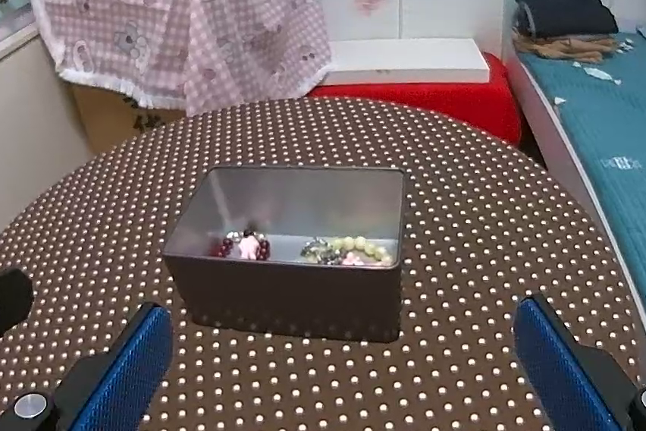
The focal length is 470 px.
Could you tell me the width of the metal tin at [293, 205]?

11.6cm

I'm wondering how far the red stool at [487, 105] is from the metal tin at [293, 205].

119.4cm

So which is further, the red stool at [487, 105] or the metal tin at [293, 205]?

the red stool

